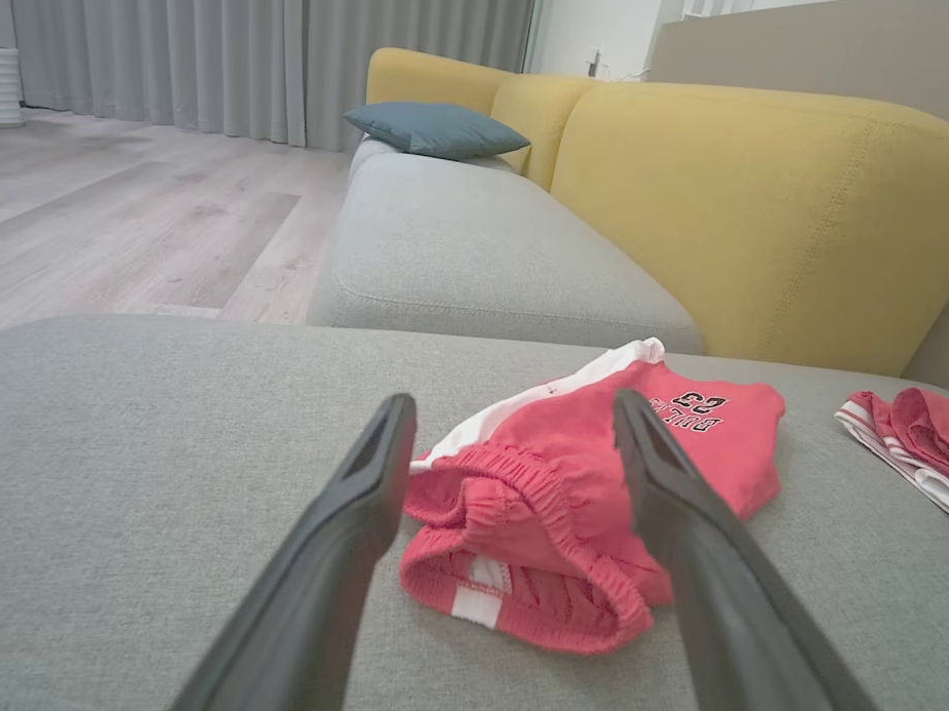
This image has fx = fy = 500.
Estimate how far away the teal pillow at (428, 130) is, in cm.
175.0
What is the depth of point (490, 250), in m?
0.760
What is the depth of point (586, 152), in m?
1.383
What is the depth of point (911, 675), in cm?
23.6
